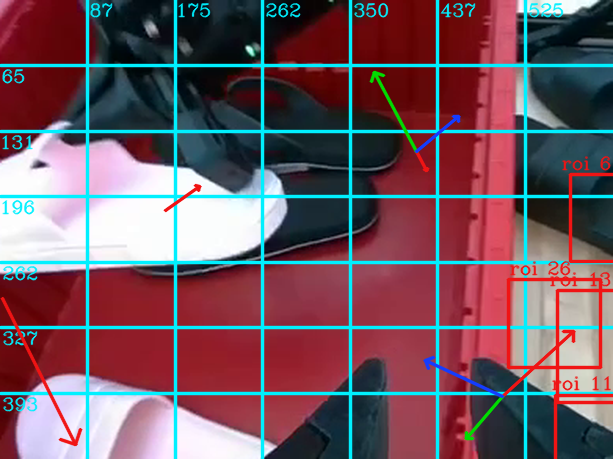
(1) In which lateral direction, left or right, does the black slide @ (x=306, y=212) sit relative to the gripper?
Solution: Should be left.
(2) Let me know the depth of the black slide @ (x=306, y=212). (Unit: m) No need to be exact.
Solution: 0.51 m from the camera.
